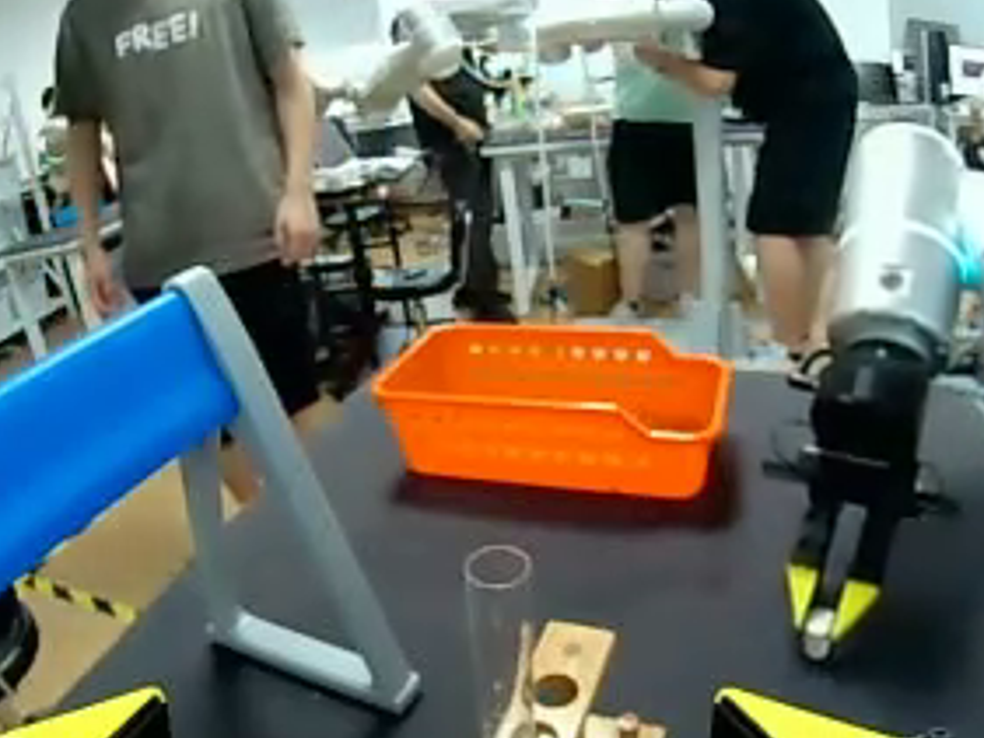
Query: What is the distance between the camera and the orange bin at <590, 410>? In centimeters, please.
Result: Looks like 56.1 cm.
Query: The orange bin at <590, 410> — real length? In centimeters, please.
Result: About 32.4 cm, I think.
